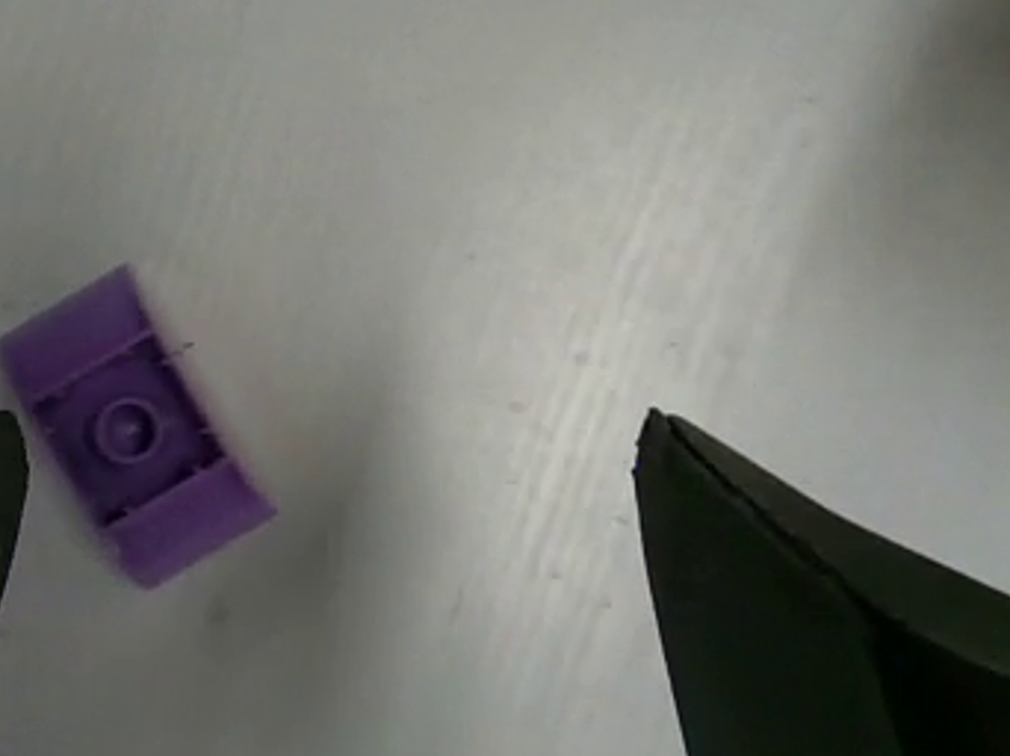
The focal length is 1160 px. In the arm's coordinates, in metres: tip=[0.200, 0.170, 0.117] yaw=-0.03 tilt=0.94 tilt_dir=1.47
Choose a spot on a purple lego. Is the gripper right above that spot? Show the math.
Purple lego: at (110, 400)
Spot straight below the gripper: (306, 410)
Offset right in the picture: about -0.039 m
Offset up in the picture: about 0.003 m
Picture right, in the arm's axes = (cos(yaw), sin(yaw)) = (cos(-0.03), sin(-0.03)) = (1.000, -0.030)
Picture up, in the arm's axes = (-sin(yaw), cos(yaw)) = (0.030, 1.000)
Move = offset right * picture right + offset up * picture up = -0.039 * (1.000, -0.030) + 0.003 * (0.030, 1.000) = (-0.039, 0.004) m
New position = tip + move = (0.200, 0.170) + (-0.039, 0.004) = (0.161, 0.174) m
Distance to move = sqrt((-0.039)^2 + 0.004^2) = 0.039 m
Lined up (within 0.02 m)? 0.039 >= 0.02, so no
